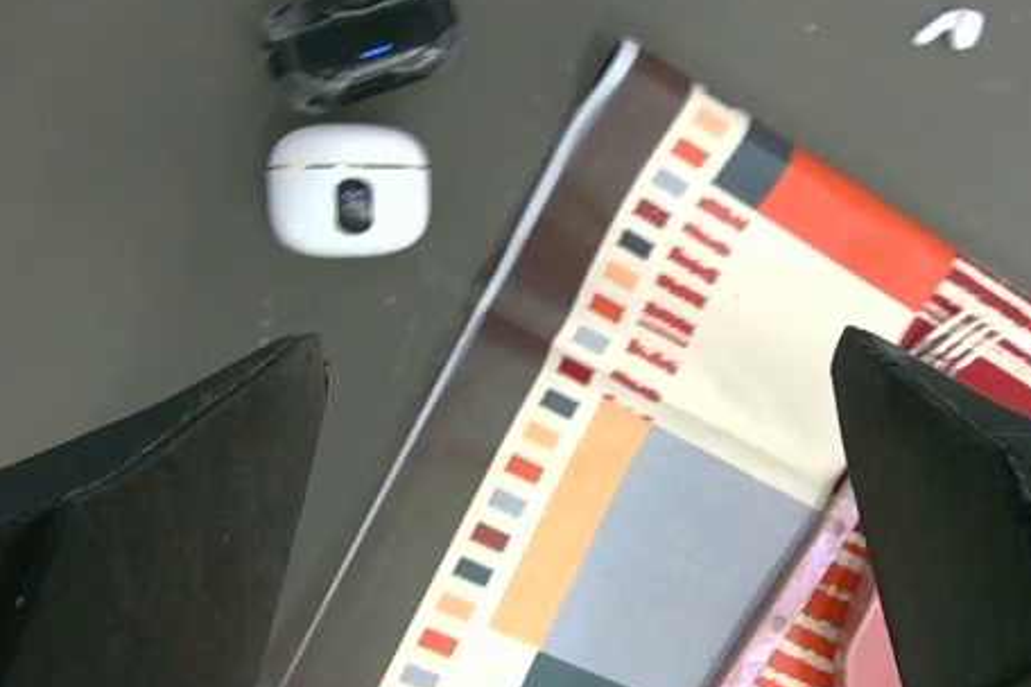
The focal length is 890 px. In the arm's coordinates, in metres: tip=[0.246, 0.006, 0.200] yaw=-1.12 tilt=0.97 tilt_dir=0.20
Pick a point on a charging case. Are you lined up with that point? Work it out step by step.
Charging case: pixel (351, 186)
Going straight down, the gripper lands at: (406, 320)
Offset right in the picture ≈ -0.022 m
Offset up in the picture ≈ 0.045 m
Picture right, in the arm's axes = (cos(yaw), sin(yaw)) = (cos(-1.12), sin(-1.12)) = (0.436, -0.900)
Picture up, in the arm's axes = (-sin(yaw), cos(yaw)) = (0.900, 0.436)
Move = offset right × picture right + offset up × picture up = -0.022 × (0.436, -0.900) + 0.045 × (0.900, 0.436) = (0.031, 0.039) m
Goal = tip + move = (0.246, 0.006) + (0.031, 0.039) = (0.277, 0.045) m
Length of the move = √(0.031² + 0.039²) = 0.050 m
Lined up (within 0.02 m)? 0.050 ≥ 0.02, so no
